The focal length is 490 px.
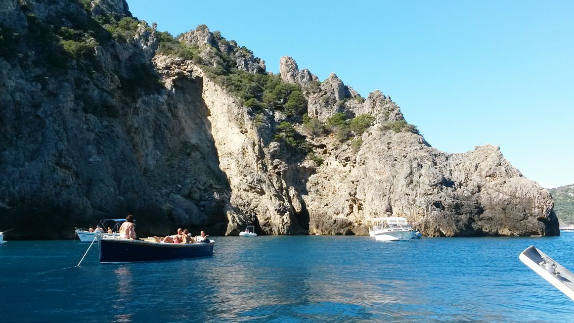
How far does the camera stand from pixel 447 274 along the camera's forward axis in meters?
23.2

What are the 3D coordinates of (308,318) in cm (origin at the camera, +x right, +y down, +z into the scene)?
(58, 419, 1303)

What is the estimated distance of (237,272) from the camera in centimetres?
2334

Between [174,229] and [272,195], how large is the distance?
1429cm

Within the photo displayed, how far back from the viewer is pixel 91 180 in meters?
52.0

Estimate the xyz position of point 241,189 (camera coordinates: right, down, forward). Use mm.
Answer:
(-6242, 3805, 67016)

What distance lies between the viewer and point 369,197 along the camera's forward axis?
6566 cm

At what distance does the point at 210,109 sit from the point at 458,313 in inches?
2539

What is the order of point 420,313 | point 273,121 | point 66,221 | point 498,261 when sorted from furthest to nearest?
point 273,121, point 66,221, point 498,261, point 420,313

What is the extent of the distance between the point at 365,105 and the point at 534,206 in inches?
1160

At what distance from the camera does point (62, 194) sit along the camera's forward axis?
4867 centimetres

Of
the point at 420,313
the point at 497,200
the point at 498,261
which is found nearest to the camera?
the point at 420,313

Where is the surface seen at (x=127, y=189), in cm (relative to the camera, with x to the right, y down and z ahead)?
(-1813, 320, 5549)

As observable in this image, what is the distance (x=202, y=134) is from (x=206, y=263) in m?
46.5

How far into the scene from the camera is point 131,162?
190 ft

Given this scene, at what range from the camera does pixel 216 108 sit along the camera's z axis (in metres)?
73.8

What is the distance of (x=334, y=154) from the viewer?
243 feet

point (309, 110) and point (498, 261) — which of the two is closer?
point (498, 261)

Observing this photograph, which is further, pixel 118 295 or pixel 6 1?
pixel 6 1

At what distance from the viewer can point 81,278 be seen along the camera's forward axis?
2008cm

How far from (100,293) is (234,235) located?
151 feet

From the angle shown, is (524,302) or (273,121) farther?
(273,121)

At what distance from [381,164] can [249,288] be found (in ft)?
164
